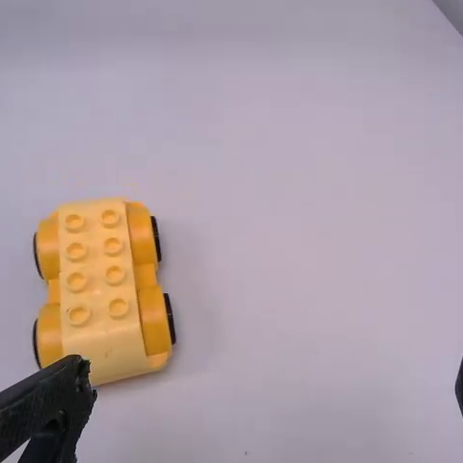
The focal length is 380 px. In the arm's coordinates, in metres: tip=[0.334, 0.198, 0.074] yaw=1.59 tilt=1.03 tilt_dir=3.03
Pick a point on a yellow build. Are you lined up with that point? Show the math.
Yellow build: pixel (106, 313)
Going straight down, the gripper lands at: (226, 423)
Gap right in the image ~ -0.058 m
Gap up in the image ~ 0.037 m
Image right, in the arm's axes = (cos(yaw), sin(yaw)) = (cos(1.59), sin(1.59)) = (-0.019, 1.000)
Image up, in the arm's axes = (-sin(yaw), cos(yaw)) = (-1.000, -0.019)
Move = gap right * image right + gap up * image up = -0.058 * (-0.019, 1.000) + 0.037 * (-1.000, -0.019) = (-0.036, -0.059) m
New position = tip + move = (0.334, 0.198) + (-0.036, -0.059) = (0.298, 0.139) m
Length of the move = sqrt((-0.036)**2 + (-0.059)**2) = 0.069 m
Lined up (within 0.02 m)? 0.069 >= 0.02, so no
